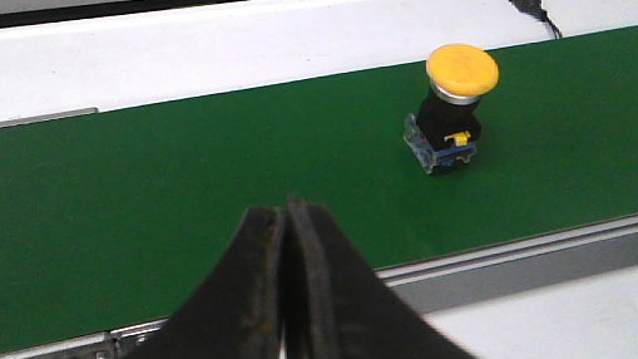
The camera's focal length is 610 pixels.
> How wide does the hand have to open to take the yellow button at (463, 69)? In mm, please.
36 mm
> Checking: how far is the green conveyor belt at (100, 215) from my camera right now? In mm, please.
350 mm
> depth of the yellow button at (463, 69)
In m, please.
0.32 m
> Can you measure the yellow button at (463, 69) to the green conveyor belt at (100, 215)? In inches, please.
8 in
